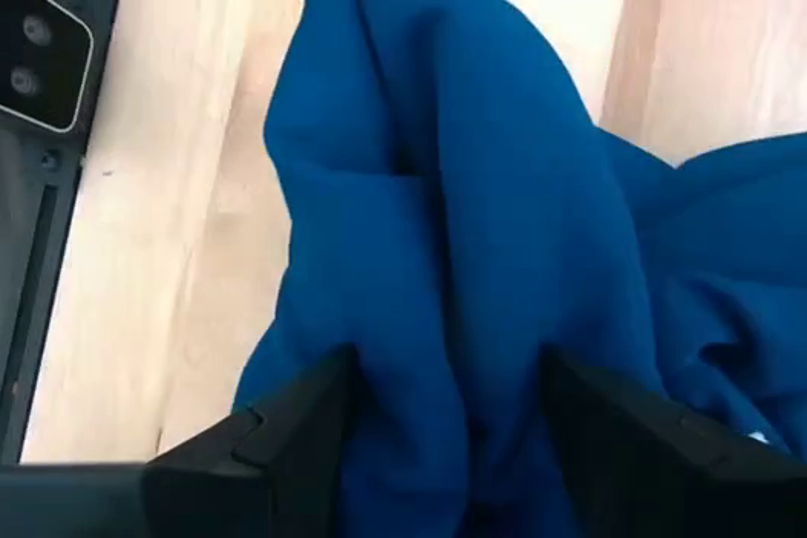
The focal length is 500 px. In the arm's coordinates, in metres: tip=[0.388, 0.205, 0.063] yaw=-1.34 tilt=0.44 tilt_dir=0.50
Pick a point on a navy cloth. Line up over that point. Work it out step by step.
Navy cloth: pixel (446, 305)
Where the gripper would land: (458, 360)
Error right in the picture ≈ -0.002 m
Error up in the picture ≈ 0.012 m
Picture right, in the arm's axes = (cos(yaw), sin(yaw)) = (cos(-1.34), sin(-1.34)) = (0.229, -0.973)
Picture up, in the arm's axes = (-sin(yaw), cos(yaw)) = (0.973, 0.229)
Move = error right × picture right + error up × picture up = -0.002 × (0.229, -0.973) + 0.012 × (0.973, 0.229) = (0.011, 0.005) m
Goal = tip + move = (0.388, 0.205) + (0.011, 0.005) = (0.399, 0.210) m
Length of the move = √(0.011² + 0.005²) = 0.012 m
Lined up already (within 0.02 m)? 0.012 < 0.02, so yes
